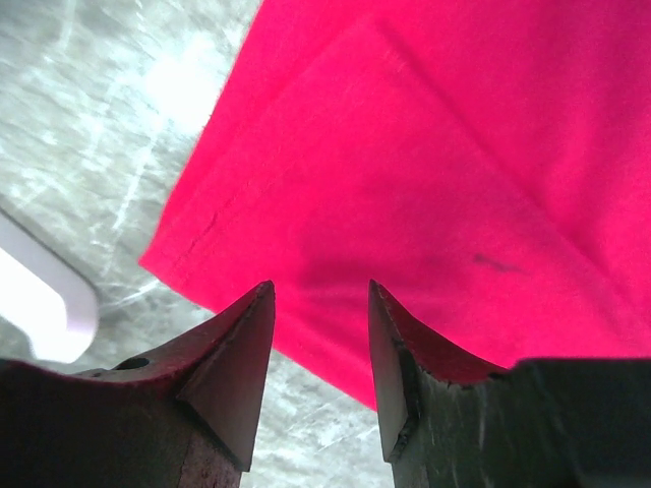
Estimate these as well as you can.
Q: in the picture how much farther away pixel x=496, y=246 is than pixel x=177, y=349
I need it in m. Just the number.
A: 0.087
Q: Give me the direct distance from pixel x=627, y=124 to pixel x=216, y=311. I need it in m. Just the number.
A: 0.194
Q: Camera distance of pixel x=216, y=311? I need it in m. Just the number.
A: 0.199
